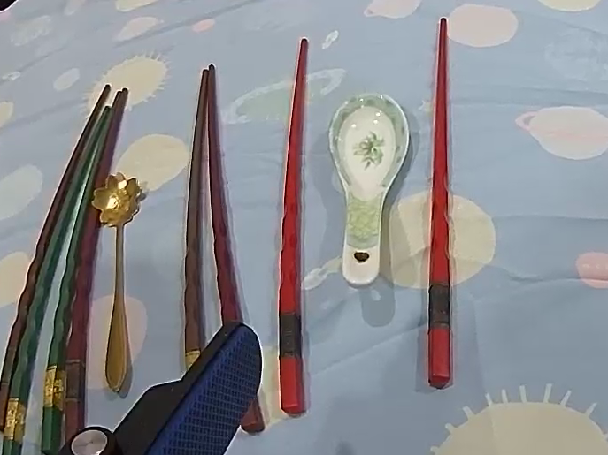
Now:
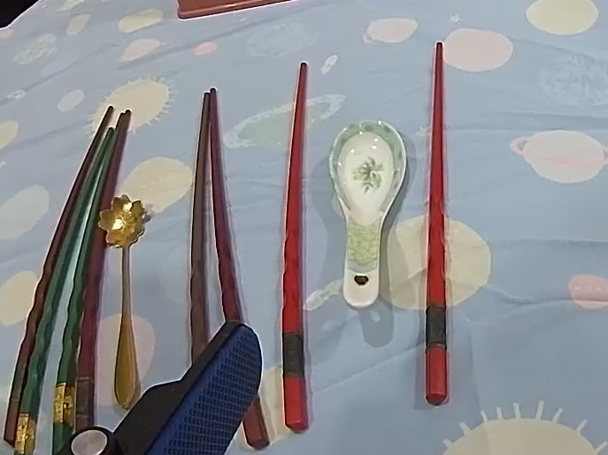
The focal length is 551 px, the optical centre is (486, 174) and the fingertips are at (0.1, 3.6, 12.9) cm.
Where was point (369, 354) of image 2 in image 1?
[369, 334]
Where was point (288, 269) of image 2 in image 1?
[286, 247]
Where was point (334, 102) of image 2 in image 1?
[335, 77]
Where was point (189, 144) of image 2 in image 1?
[186, 121]
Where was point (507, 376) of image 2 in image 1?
[513, 357]
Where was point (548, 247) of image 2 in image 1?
[555, 224]
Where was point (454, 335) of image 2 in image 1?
[457, 314]
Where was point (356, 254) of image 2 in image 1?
[355, 229]
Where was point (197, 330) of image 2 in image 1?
[191, 310]
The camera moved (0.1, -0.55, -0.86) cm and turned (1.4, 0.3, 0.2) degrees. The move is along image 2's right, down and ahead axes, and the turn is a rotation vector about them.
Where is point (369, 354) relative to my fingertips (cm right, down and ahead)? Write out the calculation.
Same point in image 1: (369, 334)
Lens distortion: small
Without the rotation = (369, 334) rotated by (-1.4, -0.3, -0.2) degrees = (366, 349)
Parallax in y = 349 - 354 = -5 px, too small to triangulate
Estimated depth ~ 20.1 cm
Right of the camera ~ -4.5 cm
Down from the camera ~ 7.0 cm
From the fingertips = (right, down, depth) - fingertips = (-4.5, 7.0, 20.1) - (0.1, 3.6, 12.9) = (-4.6, 3.4, 7.2) cm
Would the fingertips close on that exact spot? no
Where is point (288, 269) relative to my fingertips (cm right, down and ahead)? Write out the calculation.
Same point in image 1: (286, 247)
Lens distortion: too large to triangulate
Estimated depth ~ 22.4 cm
Right of the camera ~ -8.6 cm
Down from the camera ~ 4.1 cm
From the fingertips = (right, down, depth) - fingertips = (-8.6, 4.1, 22.4) - (0.1, 3.6, 12.9) = (-8.7, 0.5, 9.5) cm
Would the fingertips close on that exact spot? no
